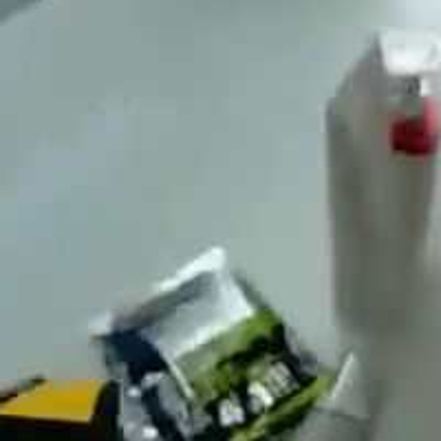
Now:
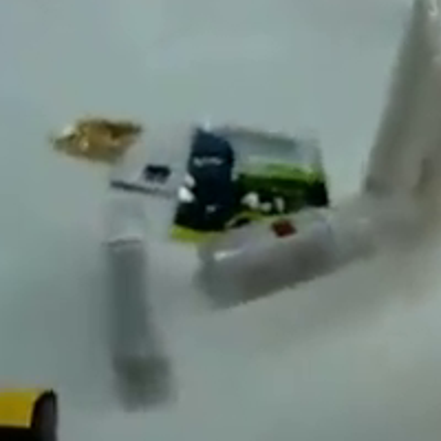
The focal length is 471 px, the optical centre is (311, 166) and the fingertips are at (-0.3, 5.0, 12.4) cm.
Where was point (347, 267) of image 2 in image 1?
[384, 423]
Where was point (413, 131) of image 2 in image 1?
[378, 243]
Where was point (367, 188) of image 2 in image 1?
[341, 319]
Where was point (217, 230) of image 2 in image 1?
out of view
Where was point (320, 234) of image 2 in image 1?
[350, 435]
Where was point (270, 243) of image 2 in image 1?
out of view
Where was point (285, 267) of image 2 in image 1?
out of view
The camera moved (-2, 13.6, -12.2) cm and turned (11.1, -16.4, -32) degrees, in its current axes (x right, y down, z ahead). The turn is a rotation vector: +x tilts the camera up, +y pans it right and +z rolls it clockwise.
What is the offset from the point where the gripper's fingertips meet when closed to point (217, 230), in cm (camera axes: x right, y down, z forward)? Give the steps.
Same point in image 1: out of view, so can't triangulate
Estimated depth ≈ 32.4 cm
Right of the camera ≈ -6.6 cm
Down from the camera ≈ 4.5 cm
Offset = (right, down, depth) − fingertips = (-6.6, 4.5, 32.4) − (-0.3, 5.0, 12.4) = (-6.3, -0.5, 20.0) cm
Would the fingertips close on that exact spot? no
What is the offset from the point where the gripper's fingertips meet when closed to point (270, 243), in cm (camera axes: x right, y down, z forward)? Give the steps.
Same point in image 1: out of view, so can't triangulate
Estimated depth ≈ 28.6 cm
Right of the camera = (x − centre x) × depth / focal length = (270 − 311) × 28.6 / 471 = -2.5 cm
Down from the camera = (y − centre y) × depth / focal length = (243 − 166) × 28.6 / 471 = 4.7 cm
Offset = (right, down, depth) − fingertips = (-2.5, 4.7, 28.6) − (-0.3, 5.0, 12.4) = (-2.2, -0.3, 16.2) cm
Would the fingertips close on that exact spot? no
